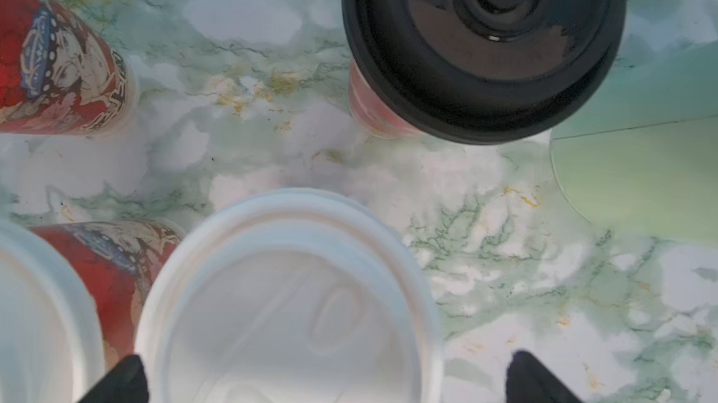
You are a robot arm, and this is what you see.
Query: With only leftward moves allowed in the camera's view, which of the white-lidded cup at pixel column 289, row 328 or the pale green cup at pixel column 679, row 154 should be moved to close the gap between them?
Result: the pale green cup
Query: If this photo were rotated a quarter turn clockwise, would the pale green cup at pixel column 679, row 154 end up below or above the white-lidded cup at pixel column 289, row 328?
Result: below
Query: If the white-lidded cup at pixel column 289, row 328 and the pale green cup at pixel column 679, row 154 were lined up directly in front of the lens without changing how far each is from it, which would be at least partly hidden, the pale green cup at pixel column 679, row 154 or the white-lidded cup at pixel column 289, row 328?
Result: the pale green cup
